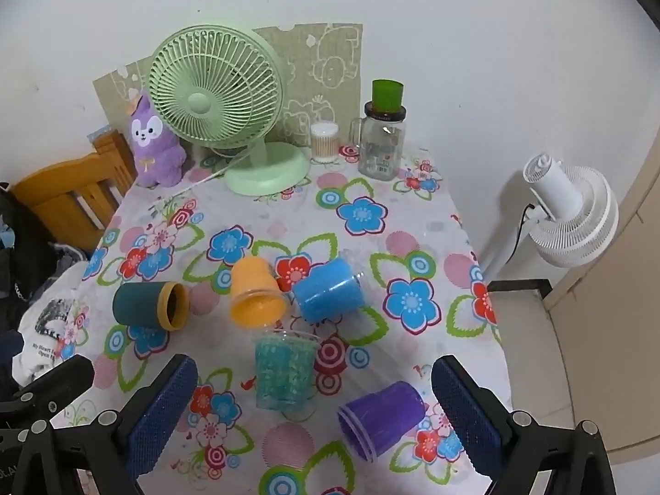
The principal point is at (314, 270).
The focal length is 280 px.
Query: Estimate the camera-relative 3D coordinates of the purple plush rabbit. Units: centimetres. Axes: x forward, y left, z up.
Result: [46.9, 33.0, 27.8]
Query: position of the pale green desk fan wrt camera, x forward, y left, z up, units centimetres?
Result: [30.5, 12.3, 23.1]
